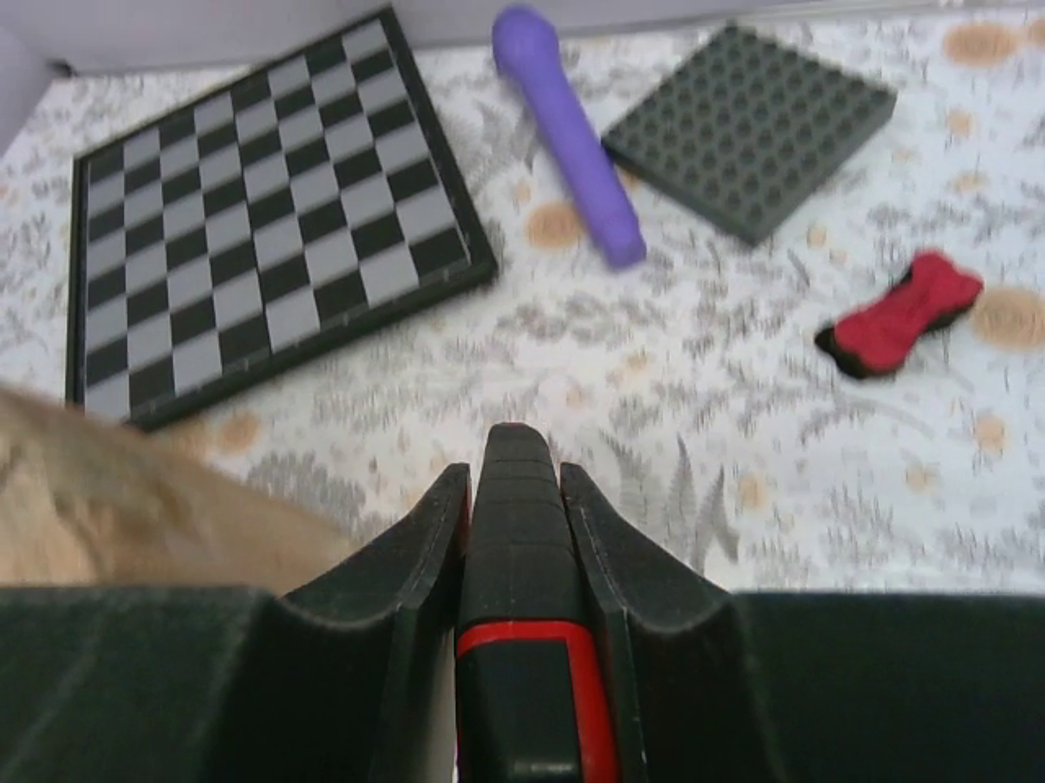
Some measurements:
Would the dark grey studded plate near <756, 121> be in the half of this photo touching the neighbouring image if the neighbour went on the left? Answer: no
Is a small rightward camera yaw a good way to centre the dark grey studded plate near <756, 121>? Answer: yes
